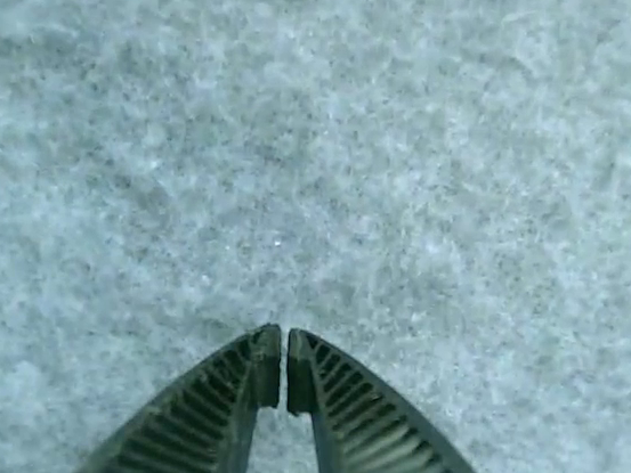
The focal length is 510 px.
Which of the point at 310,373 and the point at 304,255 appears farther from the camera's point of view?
the point at 304,255

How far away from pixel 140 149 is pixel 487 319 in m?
0.103

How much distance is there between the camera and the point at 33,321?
0.424ft

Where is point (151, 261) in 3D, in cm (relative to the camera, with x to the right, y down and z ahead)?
(-4.2, 0.6, 13.3)

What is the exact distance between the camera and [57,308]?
13.0 cm

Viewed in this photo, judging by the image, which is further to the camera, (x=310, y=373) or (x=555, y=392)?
(x=555, y=392)

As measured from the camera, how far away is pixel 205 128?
0.139 meters

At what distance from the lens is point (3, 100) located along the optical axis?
0.448 ft

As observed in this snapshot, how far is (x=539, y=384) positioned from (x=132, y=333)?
107mm

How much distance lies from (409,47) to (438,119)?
2.2 centimetres

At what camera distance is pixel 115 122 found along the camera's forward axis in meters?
0.138

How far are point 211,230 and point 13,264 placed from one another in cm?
5.0

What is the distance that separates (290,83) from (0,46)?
0.077m

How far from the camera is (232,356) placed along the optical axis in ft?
0.370

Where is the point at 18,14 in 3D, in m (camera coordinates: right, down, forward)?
(-0.080, -0.060, 0.140)

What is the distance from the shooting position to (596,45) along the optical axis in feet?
0.493

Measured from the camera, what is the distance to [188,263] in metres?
0.133

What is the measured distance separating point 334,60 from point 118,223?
0.240ft

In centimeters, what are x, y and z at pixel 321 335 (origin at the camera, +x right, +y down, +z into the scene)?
(0.1, 2.6, 13.4)

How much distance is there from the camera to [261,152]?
0.139m
